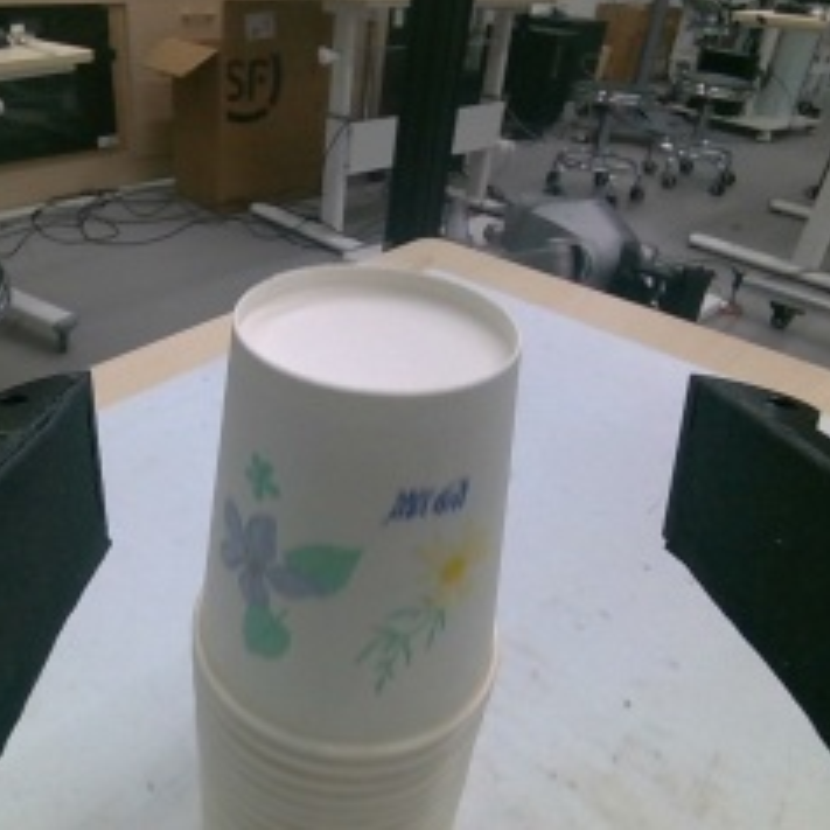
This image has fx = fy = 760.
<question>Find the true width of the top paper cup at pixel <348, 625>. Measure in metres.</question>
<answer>Approx. 0.055 m</answer>
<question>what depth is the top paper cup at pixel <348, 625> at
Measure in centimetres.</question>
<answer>Approx. 14.0 cm</answer>
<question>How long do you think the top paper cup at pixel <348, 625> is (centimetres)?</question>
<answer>Approx. 9.7 cm</answer>
